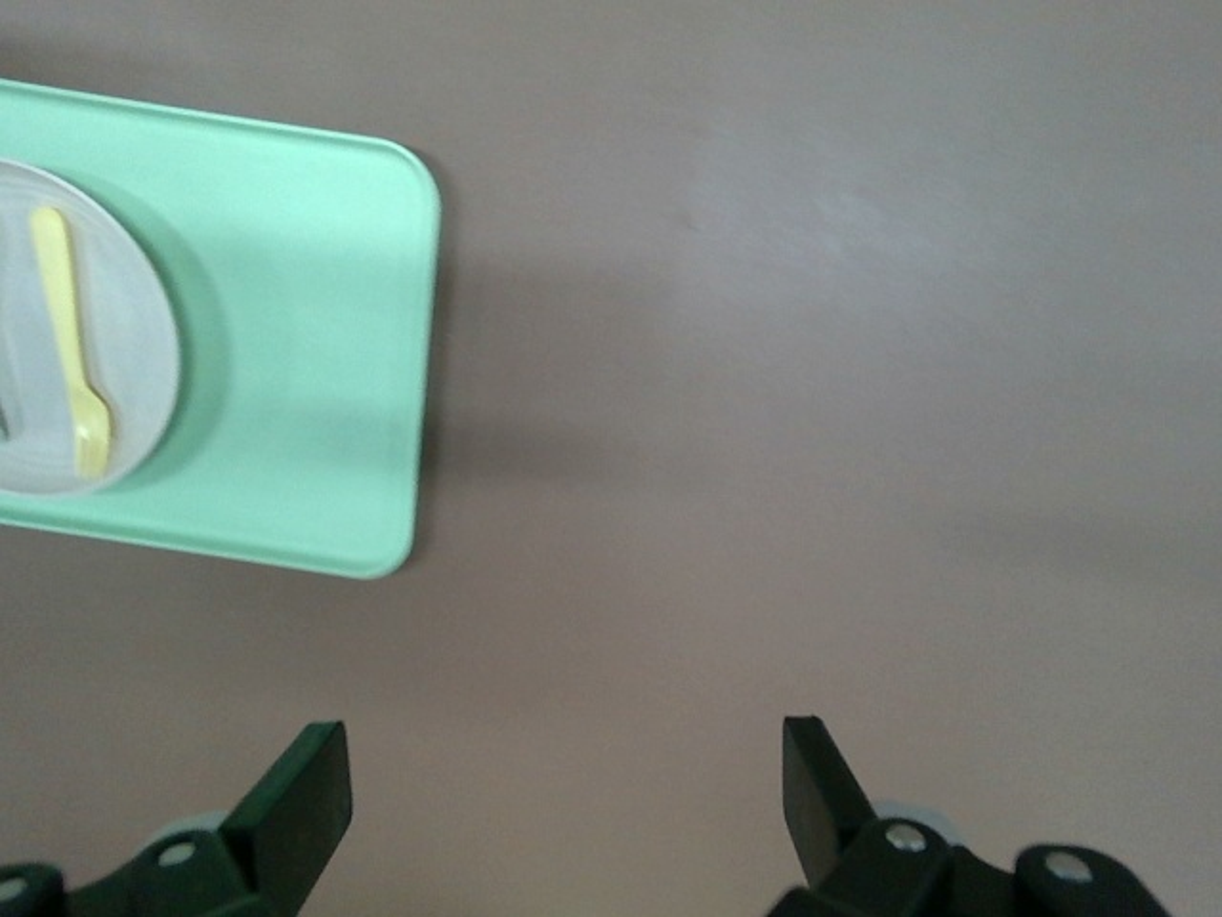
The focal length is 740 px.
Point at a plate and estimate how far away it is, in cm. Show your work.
Location: (128, 333)
Endpoints: (89, 197), (89, 490)
Size in pixels = 490 − 197 = 293 px
True size ≈ 17.8 cm
Depth = focal length × true size / size in pixels = 740 × 17.8 / 293 = 45.0 cm
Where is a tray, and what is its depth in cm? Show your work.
Location: (287, 237)
Endpoints: (169, 546), (235, 120)
Size in pixels = √((235 − 169)² + (546 − 120)²) = 431 px
True size ≈ 27.0 cm
Depth = focal length × true size / size in pixels = 740 × 27.0 / 431 = 46.4 cm
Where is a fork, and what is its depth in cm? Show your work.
Location: (48, 224)
Endpoints: (49, 207), (99, 475)
Size in pixels = √((99 − 49)² + (475 − 207)²) = 273 px
True size ≈ 16.1 cm
Depth = focal length × true size / size in pixels = 740 × 16.1 / 273 = 43.6 cm
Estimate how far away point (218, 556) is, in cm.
48.7
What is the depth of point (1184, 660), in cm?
48.4
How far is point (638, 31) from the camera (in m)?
0.396
